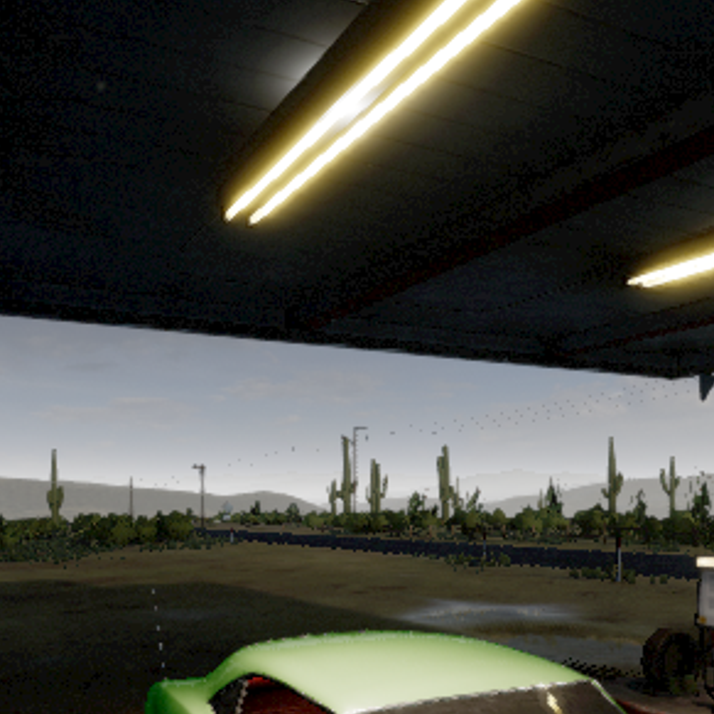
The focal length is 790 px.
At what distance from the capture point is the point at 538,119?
14.9ft

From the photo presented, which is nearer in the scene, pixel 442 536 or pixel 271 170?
pixel 271 170

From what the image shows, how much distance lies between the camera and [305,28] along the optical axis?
3.69 meters

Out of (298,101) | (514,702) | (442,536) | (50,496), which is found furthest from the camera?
(50,496)

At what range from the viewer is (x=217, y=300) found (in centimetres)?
814

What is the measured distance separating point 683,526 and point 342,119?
36637 millimetres

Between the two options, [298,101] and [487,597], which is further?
[487,597]

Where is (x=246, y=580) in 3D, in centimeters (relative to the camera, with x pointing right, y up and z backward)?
(-341, -688, -2309)

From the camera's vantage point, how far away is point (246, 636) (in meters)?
12.4

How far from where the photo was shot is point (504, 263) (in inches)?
279

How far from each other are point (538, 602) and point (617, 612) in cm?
200

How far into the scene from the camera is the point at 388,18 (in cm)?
352

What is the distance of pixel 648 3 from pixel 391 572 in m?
22.9

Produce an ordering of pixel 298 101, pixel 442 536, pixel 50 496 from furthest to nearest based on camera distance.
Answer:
pixel 50 496 > pixel 442 536 > pixel 298 101

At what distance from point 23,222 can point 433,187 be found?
2957mm

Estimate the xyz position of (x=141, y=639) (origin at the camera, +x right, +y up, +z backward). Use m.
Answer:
(-3.63, -4.72, -12.31)

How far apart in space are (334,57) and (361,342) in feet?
17.0

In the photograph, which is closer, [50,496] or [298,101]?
[298,101]

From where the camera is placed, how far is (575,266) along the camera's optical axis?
7205mm

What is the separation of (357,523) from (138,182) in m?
54.8

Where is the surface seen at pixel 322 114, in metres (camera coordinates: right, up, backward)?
(-0.19, 1.16, -4.17)

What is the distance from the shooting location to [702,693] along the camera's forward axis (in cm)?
818

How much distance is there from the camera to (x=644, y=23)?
3750mm
